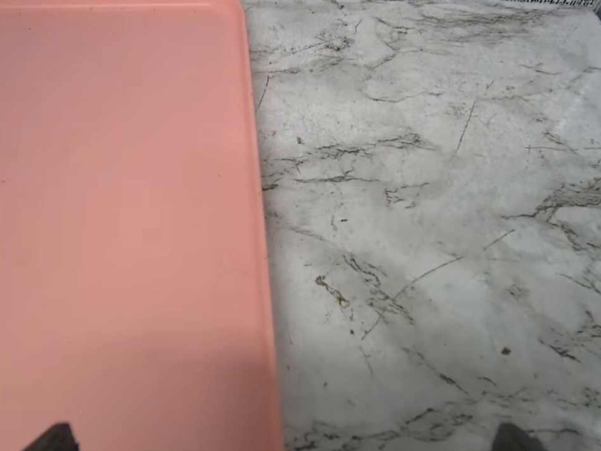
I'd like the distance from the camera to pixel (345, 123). about 26.0 centimeters
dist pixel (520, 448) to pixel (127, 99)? about 25.0 centimeters
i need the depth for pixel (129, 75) about 26.5 centimeters
